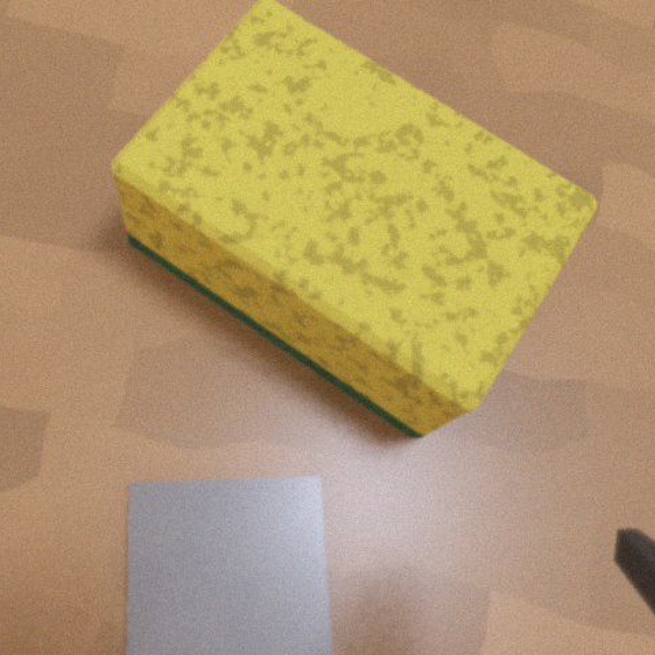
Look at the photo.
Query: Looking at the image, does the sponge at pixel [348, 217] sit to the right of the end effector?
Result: yes
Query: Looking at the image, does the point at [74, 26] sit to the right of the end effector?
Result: no
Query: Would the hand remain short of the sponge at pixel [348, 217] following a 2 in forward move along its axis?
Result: yes
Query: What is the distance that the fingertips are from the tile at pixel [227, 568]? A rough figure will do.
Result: about 6 cm
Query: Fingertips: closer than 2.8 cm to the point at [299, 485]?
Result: no
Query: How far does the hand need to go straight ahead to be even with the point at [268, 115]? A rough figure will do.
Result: about 8 cm
